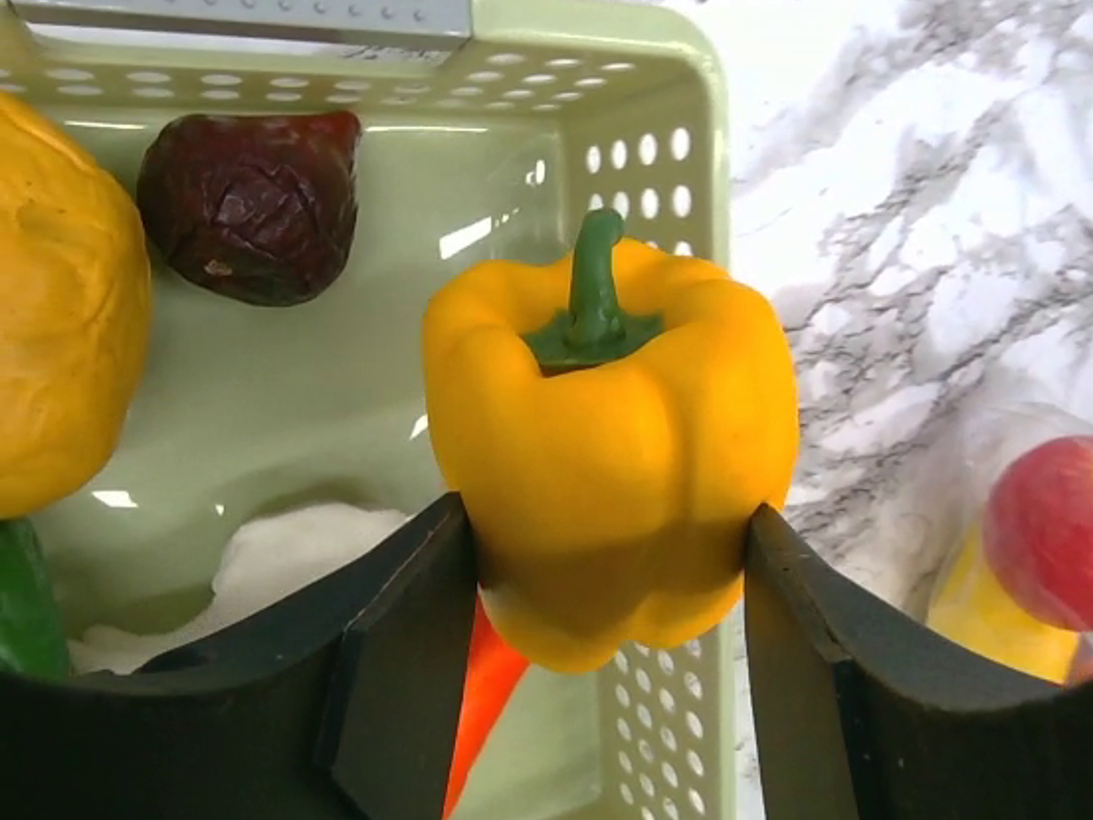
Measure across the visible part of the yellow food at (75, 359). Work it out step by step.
True size ≈ 7.3 cm
Edge pixels: (75, 143), (75, 490)
Size in pixels = 490 - 143 = 347 px
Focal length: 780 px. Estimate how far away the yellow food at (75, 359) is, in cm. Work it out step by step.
Distance from the camera = focal length · true size / size in pixels = 780 · 7.3 / 347 = 16.4 cm
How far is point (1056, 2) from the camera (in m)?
0.37
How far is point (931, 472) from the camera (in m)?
0.39
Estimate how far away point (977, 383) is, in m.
0.39
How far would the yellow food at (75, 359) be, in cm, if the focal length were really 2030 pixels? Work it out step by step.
Distance from the camera = focal length · true size / size in pixels = 2030 · 7.3 / 347 = 42.7 cm
